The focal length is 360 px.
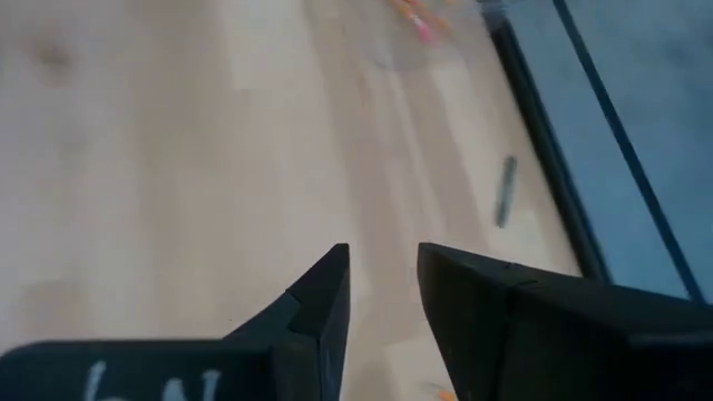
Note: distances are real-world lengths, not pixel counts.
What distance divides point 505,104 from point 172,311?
42.7cm

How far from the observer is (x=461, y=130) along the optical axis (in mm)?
422

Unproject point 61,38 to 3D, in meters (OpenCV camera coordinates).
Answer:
(-0.296, -0.162, 0.360)

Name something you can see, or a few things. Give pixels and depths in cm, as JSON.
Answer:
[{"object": "pen", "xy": [506, 191], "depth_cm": 41.1}]

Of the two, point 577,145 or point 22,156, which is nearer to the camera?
point 22,156

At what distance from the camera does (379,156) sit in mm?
393

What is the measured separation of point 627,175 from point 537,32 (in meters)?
0.791

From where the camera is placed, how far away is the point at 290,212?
1.170 ft

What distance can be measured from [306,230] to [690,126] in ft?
7.294

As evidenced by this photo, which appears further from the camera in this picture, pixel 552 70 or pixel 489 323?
pixel 552 70

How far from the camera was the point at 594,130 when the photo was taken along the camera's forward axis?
165.4cm

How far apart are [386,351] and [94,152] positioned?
332 mm

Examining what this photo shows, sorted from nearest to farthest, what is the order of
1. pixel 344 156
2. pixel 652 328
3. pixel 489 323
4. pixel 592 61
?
pixel 652 328 → pixel 489 323 → pixel 344 156 → pixel 592 61

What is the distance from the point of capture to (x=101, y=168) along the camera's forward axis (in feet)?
1.094

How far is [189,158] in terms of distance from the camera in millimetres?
352

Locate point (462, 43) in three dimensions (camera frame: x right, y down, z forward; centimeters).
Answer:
(13.6, -19.8, 45.8)

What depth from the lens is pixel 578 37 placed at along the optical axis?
178.6cm

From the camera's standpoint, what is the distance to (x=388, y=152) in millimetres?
396
